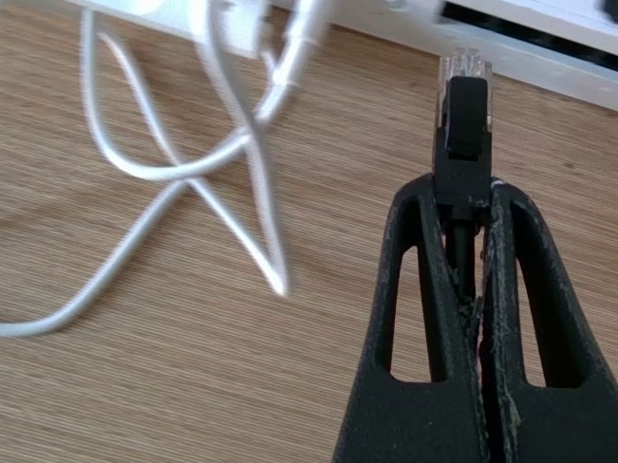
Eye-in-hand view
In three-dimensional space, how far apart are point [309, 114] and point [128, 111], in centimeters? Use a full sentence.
The real-world distance between point [309, 114] and point [128, 111] is approximately 4.5 cm.
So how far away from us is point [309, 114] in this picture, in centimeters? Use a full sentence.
Point [309, 114] sits 15.8 cm from the camera.
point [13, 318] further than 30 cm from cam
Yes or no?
No
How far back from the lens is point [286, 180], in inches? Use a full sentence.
The distance from the camera to point [286, 180] is 6.1 in.
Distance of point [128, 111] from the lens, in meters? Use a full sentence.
Point [128, 111] sits 0.160 m from the camera.
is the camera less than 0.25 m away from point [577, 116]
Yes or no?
Yes
